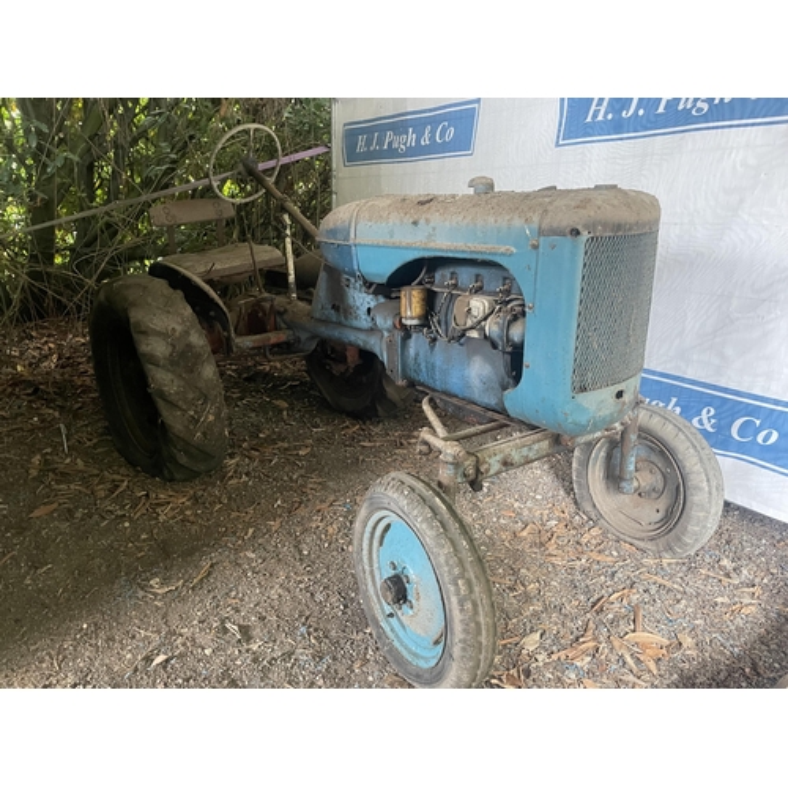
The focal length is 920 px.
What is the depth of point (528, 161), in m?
3.928
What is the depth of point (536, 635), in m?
2.737
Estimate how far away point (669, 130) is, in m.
3.351
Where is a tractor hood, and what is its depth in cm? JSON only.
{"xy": [473, 224], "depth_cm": 263.6}
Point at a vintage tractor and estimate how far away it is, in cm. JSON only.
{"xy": [449, 344], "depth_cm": 292.9}
